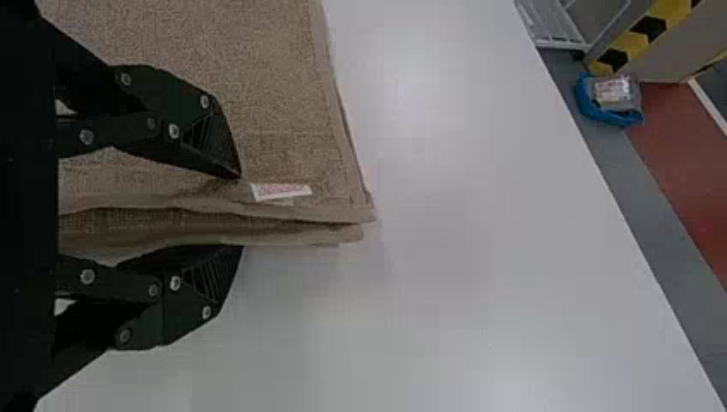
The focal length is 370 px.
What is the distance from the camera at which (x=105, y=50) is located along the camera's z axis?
0.757ft

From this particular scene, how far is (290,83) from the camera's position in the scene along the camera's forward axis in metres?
0.258

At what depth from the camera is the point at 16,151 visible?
0.100 meters

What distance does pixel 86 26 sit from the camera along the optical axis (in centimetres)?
23.4

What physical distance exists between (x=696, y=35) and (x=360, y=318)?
245.8 centimetres

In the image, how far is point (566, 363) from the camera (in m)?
0.226

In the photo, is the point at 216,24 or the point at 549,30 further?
the point at 549,30

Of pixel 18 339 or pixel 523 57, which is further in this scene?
pixel 523 57

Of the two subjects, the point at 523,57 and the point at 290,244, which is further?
the point at 523,57

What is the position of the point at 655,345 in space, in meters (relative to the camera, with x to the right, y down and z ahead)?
(0.196, 0.097, 0.252)

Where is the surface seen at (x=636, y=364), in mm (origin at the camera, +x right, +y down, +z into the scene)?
(175, 104, 240)

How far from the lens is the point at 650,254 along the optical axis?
151.1 centimetres

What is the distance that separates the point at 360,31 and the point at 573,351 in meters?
0.281

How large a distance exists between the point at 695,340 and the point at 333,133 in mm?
1774

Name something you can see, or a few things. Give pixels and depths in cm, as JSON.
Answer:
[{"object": "small white label", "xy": [282, 189], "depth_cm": 21.2}]

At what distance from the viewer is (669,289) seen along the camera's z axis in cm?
146.1

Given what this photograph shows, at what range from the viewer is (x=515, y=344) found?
22.1 cm

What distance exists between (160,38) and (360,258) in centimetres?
19.6
